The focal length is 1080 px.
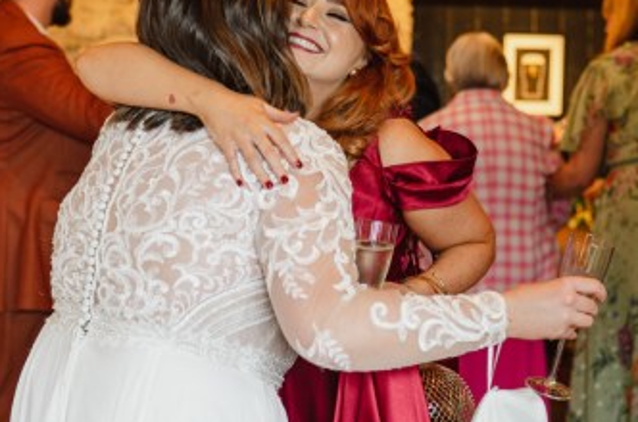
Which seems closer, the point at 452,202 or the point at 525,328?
the point at 525,328

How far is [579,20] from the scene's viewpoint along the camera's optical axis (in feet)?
19.5

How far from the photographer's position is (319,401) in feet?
6.26

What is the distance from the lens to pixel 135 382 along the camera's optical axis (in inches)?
59.3

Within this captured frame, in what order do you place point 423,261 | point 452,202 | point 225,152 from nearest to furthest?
point 225,152 < point 452,202 < point 423,261

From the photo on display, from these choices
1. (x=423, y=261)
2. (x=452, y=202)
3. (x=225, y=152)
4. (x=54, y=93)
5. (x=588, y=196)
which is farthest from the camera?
(x=588, y=196)

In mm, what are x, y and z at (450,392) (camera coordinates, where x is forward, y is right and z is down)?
(1818, 222, 306)

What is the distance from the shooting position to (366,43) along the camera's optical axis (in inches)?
81.3

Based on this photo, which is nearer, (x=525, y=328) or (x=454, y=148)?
(x=525, y=328)

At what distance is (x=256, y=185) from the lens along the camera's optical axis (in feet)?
4.75

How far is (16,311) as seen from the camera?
3.03 m

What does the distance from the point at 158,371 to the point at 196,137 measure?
328 mm

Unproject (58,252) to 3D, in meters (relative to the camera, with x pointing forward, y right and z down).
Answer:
(1.64, -0.39, 0.06)

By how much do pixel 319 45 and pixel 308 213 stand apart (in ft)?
2.28

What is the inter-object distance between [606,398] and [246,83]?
2311 millimetres

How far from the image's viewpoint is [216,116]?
1469 millimetres

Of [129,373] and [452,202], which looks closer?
[129,373]

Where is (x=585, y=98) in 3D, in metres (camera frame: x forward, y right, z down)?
(3.41, 0.85, -0.36)

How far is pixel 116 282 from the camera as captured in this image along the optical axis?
1514 mm

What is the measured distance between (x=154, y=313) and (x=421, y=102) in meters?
3.03

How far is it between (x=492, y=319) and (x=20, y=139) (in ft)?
6.45

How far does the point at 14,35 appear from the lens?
9.82 feet

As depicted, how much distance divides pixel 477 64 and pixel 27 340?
6.05ft
